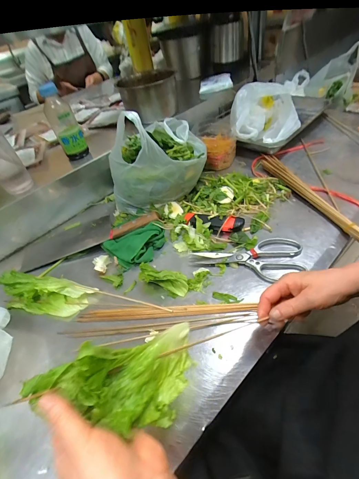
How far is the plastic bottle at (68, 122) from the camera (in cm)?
65.1
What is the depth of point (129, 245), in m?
0.555
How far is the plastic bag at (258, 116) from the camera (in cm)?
81.6
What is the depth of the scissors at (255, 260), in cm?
49.9
